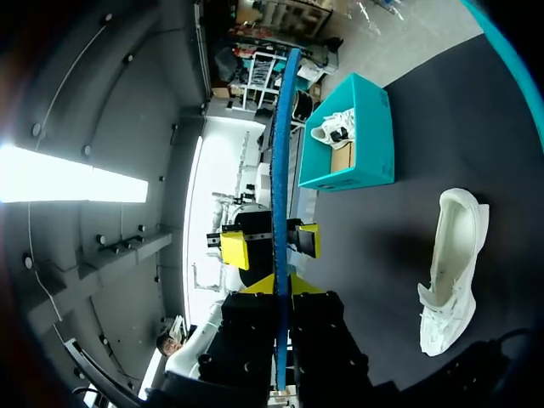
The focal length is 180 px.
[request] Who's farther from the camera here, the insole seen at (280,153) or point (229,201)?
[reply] point (229,201)
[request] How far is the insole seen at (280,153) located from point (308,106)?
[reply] 5.3 ft
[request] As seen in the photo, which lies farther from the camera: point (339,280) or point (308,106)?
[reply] point (308,106)
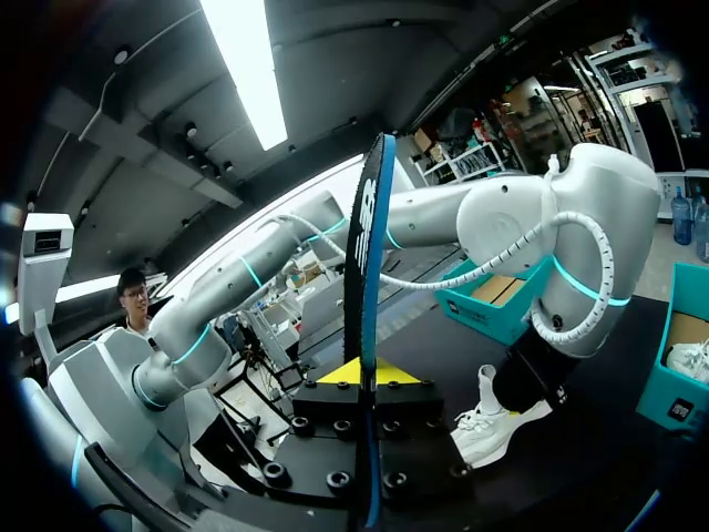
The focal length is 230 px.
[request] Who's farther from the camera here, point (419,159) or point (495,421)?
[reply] point (419,159)
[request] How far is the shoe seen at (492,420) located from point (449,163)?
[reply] 14.2 ft
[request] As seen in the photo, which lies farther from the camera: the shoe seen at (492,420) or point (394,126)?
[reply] point (394,126)
